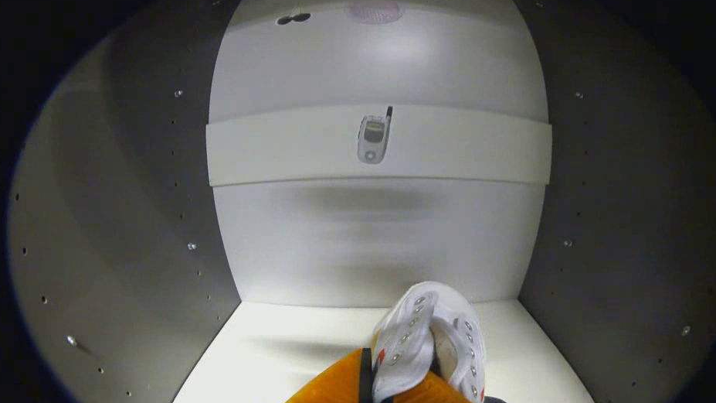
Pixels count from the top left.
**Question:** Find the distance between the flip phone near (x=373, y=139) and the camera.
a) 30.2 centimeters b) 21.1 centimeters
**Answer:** b) 21.1 centimeters

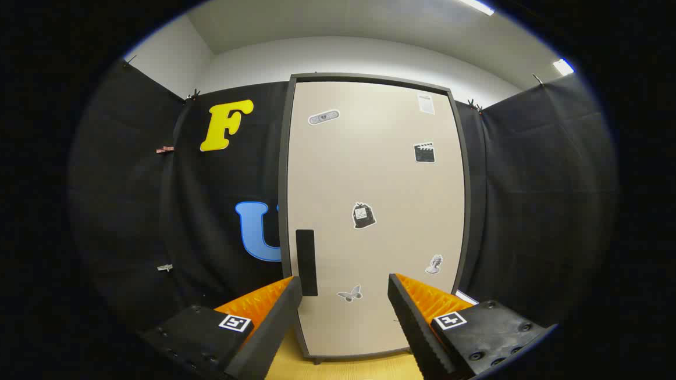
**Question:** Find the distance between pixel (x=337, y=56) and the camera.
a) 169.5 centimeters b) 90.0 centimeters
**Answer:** b) 90.0 centimeters

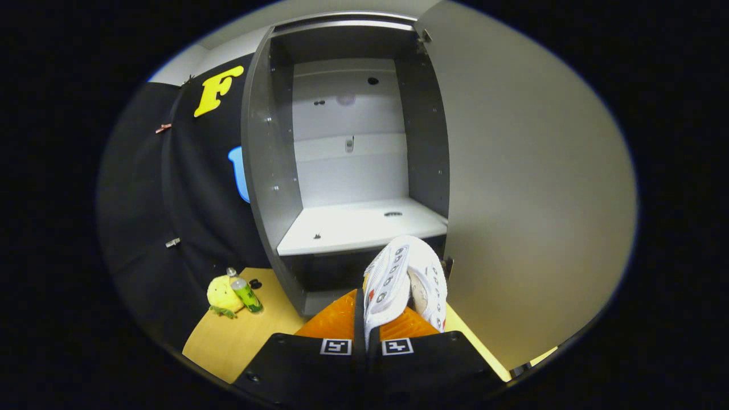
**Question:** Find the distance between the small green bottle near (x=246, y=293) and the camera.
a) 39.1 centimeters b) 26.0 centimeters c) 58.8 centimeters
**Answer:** a) 39.1 centimeters

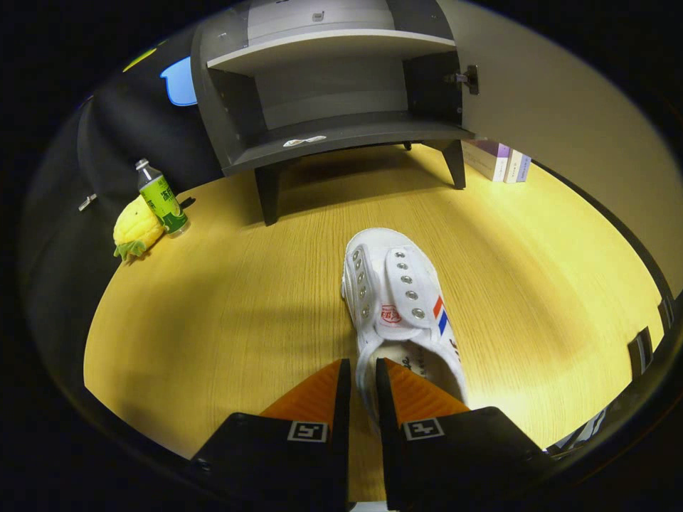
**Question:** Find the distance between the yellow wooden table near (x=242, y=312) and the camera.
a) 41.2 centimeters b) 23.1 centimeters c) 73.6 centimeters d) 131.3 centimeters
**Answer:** b) 23.1 centimeters

